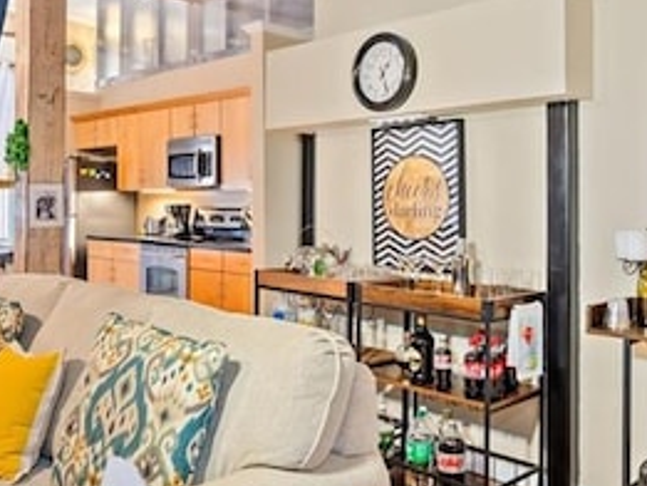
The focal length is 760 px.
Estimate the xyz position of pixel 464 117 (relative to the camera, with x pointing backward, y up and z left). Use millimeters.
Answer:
(-3532, 595, -671)

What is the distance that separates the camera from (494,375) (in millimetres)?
3168

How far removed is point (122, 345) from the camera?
2246 millimetres

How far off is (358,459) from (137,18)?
6313 millimetres

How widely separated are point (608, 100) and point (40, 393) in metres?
2.39

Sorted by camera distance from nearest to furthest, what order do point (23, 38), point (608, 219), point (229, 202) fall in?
point (608, 219), point (23, 38), point (229, 202)

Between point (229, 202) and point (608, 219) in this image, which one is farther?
point (229, 202)

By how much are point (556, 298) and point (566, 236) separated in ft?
0.87

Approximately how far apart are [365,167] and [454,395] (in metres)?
1.39

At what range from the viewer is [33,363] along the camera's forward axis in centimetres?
248

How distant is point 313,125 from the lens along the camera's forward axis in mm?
4112

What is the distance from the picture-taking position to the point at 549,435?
10.5ft

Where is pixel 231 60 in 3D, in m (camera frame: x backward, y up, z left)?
(-5.01, 1.21, 0.60)

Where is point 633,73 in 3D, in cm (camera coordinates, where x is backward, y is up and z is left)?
(-295, 68, -124)

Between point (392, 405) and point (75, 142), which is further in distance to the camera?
point (75, 142)

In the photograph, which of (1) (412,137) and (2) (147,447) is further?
(1) (412,137)

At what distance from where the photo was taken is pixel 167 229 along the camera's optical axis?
21.5 ft

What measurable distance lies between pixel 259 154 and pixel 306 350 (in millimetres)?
2530

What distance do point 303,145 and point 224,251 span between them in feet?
3.91

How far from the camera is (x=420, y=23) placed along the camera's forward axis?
346 cm

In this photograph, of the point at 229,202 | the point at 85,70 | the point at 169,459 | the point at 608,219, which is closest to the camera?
the point at 169,459

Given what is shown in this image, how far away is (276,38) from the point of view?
14.6 ft

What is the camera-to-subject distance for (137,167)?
632 cm
